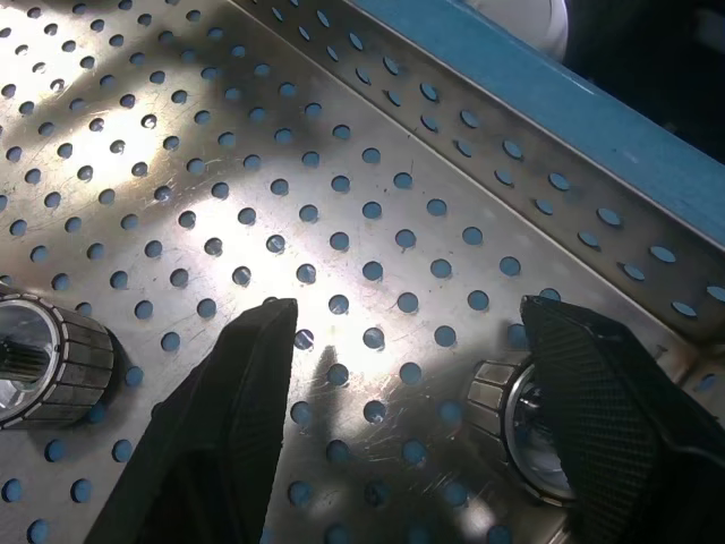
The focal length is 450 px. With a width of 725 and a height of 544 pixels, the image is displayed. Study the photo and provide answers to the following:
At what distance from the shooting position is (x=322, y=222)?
0.517ft

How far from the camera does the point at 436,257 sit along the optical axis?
14.9cm

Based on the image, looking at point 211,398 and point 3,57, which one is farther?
point 3,57

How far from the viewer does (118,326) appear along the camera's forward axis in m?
0.153

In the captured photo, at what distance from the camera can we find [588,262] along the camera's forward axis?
0.145 metres

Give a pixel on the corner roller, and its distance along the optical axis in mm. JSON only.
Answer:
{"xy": [517, 414], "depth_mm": 112}

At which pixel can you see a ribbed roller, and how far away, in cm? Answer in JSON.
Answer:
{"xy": [44, 358], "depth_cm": 12.8}

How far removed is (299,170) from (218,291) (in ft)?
0.175

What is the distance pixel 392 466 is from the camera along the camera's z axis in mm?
131

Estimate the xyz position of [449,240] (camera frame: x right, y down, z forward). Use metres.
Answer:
(0.030, -0.011, 0.150)

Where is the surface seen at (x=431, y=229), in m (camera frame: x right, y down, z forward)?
(0.024, -0.015, 0.152)

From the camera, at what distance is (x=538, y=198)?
0.146 metres

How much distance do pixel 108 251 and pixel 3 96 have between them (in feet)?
0.327

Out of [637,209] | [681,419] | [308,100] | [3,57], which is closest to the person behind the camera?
[681,419]

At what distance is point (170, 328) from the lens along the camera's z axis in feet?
0.493

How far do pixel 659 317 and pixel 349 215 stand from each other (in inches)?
4.10

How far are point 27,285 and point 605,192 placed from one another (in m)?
0.200

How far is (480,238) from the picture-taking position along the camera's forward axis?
5.86 inches

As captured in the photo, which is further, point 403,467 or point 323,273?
point 323,273
